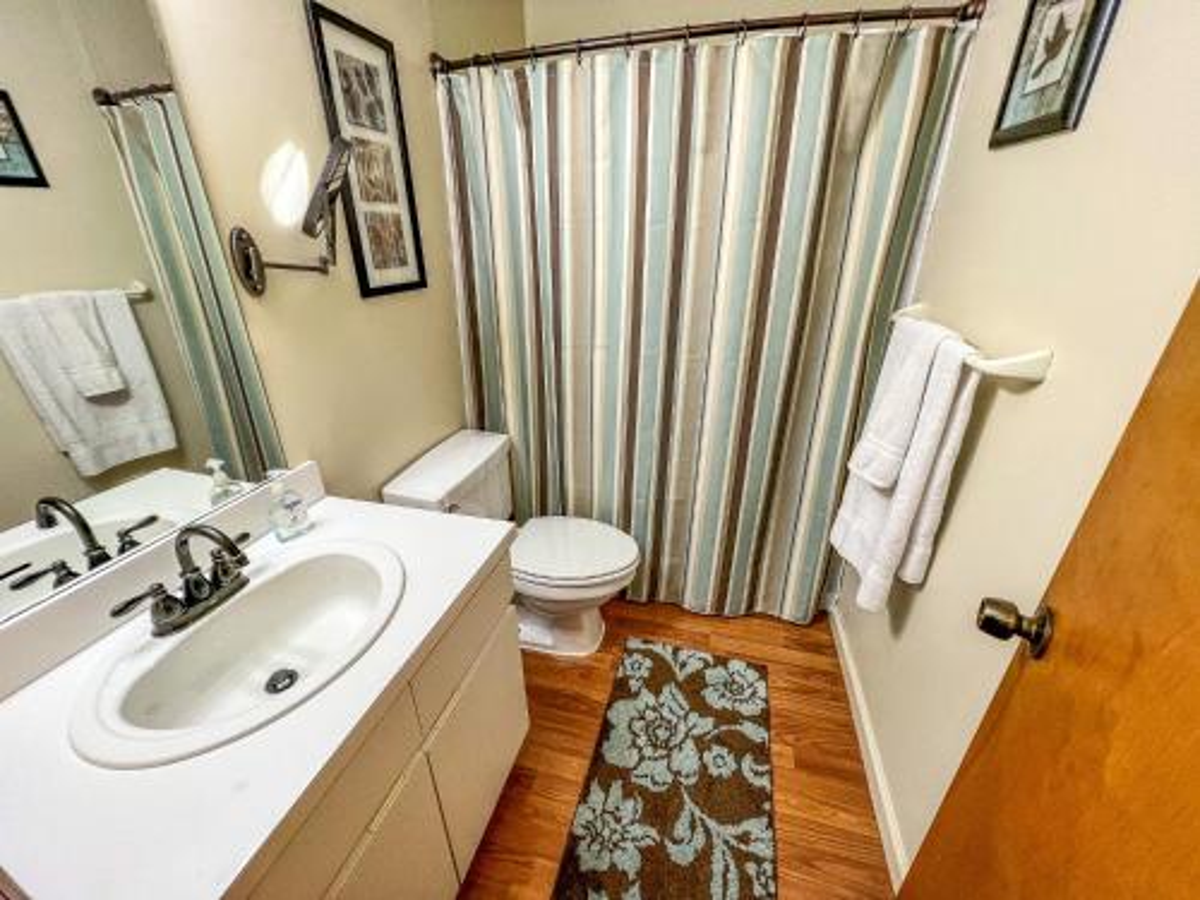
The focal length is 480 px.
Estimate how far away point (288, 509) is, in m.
1.073
